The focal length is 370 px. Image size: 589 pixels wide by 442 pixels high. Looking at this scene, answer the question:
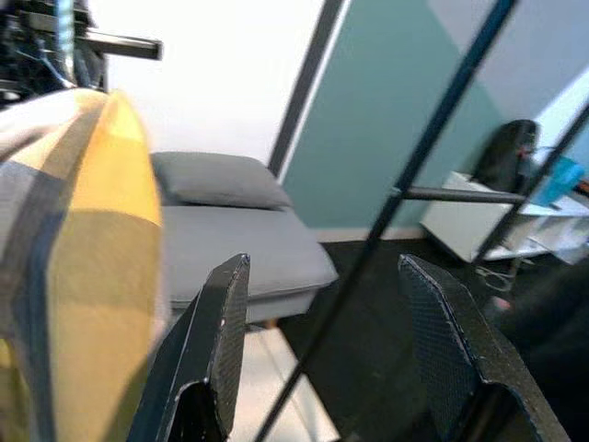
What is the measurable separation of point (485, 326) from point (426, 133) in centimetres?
42.4

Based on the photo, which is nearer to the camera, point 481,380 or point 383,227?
point 481,380

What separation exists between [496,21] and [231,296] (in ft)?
1.524

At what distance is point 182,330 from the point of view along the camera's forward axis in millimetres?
77

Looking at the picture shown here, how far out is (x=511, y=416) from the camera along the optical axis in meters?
0.066

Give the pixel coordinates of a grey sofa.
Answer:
(230, 230)

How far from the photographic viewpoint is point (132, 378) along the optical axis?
0.091 m

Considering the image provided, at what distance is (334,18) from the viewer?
1002mm

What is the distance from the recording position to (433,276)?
94 mm

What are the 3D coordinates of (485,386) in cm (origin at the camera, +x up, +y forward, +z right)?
(-3.0, 6.6, 3.3)

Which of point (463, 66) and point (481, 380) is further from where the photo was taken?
point (463, 66)

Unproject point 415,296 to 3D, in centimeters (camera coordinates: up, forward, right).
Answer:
(-2.1, 9.9, 3.1)

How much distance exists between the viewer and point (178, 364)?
0.069 metres

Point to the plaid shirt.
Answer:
(83,230)

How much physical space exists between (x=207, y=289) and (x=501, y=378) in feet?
0.200

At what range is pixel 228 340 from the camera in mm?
79

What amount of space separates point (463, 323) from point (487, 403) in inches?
0.61

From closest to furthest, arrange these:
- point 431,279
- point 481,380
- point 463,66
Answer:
point 481,380 → point 431,279 → point 463,66

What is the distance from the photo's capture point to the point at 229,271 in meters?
0.094
